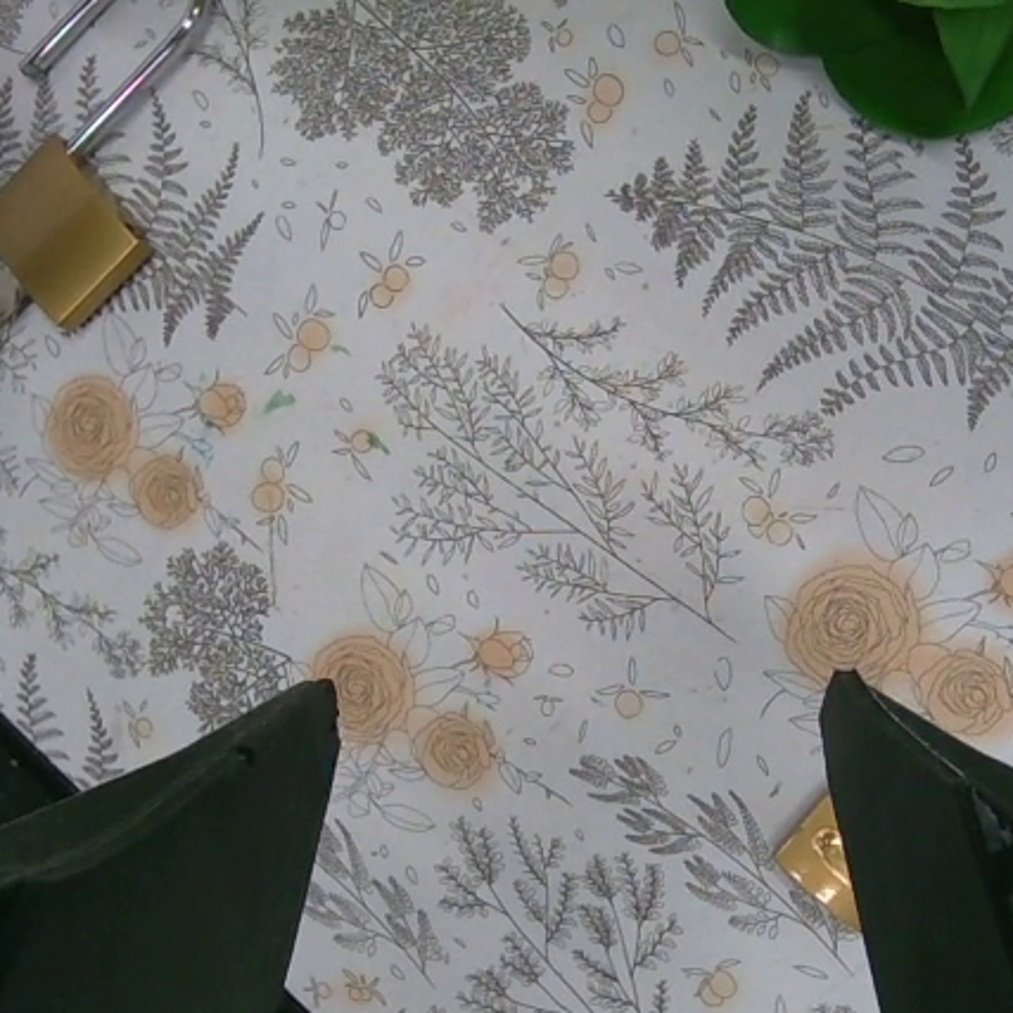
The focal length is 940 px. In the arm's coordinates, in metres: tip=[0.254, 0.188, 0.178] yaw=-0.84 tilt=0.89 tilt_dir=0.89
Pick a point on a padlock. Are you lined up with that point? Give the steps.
Padlock: at (53, 224)
Spot straight below the gripper: (687, 638)
Error right in the image ≈ -0.227 m
Error up in the image ≈ 0.150 m
Image right, in the arm's axes = (cos(yaw), sin(yaw)) = (cos(-0.84), sin(-0.84)) = (0.667, -0.745)
Image up, in the arm's axes = (-sin(yaw), cos(yaw)) = (0.745, 0.667)
Move = error right × image right + error up × image up = -0.227 × (0.667, -0.745) + 0.150 × (0.745, 0.667) = (-0.040, 0.269) m
Target = tip + move = (0.254, 0.188) + (-0.040, 0.269) = (0.214, 0.457) m
Distance to move = √((-0.040)² + 0.269²) = 0.272 m
Lined up (within 0.02 m)? 0.272 ≥ 0.02, so no
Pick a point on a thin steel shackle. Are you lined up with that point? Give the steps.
Thin steel shackle: at (32, 69)
Spot straight below the gripper: (687, 638)
Error right in the image ≈ -0.249 m
Error up in the image ≈ 0.217 m
Image right, in the arm's axes = (cos(yaw), sin(yaw)) = (cos(-0.84), sin(-0.84)) = (0.667, -0.745)
Image up, in the arm's axes = (-sin(yaw), cos(yaw)) = (0.745, 0.667)
Move = error right × image right + error up × image up = -0.249 × (0.667, -0.745) + 0.217 × (0.745, 0.667) = (-0.004, 0.330) m
Target = tip + move = (0.254, 0.188) + (-0.004, 0.330) = (0.250, 0.518) m
Distance to move = √((-0.004)² + 0.330²) = 0.330 m
Lined up (within 0.02 m)? 0.330 ≥ 0.02, so no
